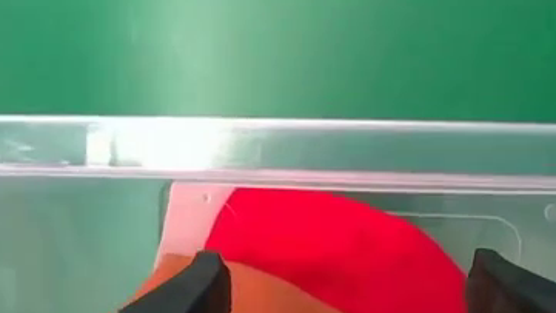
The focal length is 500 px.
- In gripper-forward terms, how far away is the red towel @ (341, 262) from the tips?
- 9.3 centimeters forward.
- Would the tool's pointing direction hit within 2.6 centimeters of the red towel @ (341, 262)?
- no
